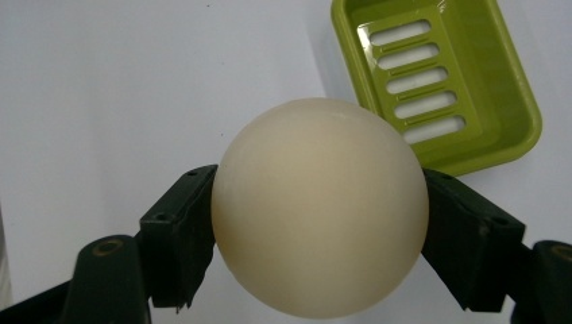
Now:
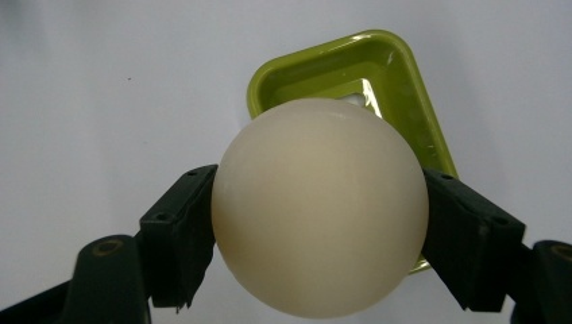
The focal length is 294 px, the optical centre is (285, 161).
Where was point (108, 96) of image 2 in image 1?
[186, 20]
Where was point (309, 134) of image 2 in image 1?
moved
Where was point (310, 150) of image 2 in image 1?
moved
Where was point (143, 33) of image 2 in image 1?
out of view
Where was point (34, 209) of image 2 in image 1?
[115, 122]
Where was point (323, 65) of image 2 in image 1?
out of view
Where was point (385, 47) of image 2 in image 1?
out of view
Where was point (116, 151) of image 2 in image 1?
[194, 71]
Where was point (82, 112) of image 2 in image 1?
[162, 35]
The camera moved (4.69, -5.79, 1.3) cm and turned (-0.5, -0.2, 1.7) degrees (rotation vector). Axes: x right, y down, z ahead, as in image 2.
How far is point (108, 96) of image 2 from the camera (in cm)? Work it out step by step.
Same point in image 1: (186, 20)
Lens distortion: small
Without the rotation = (186, 20) rotated by (0.5, 0.2, -1.7) degrees = (183, 20)
Shift in y = 20 − 96 = -76 px
Pixels from centre = 20 − 161 = -141 px
Depth = (focal length × move down − pixels from centre × move ahead) / shift = (294 × (-5.79) − (-141) × 1.3) / (-76) = (-1702.26 − (-183.3)) / (-76) = -1518.96 / (-76) = 20.0 cm
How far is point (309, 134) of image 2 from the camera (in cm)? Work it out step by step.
Same point in image 1: it moved, so can't triangulate
Estimated depth ≈ 7.5 cm
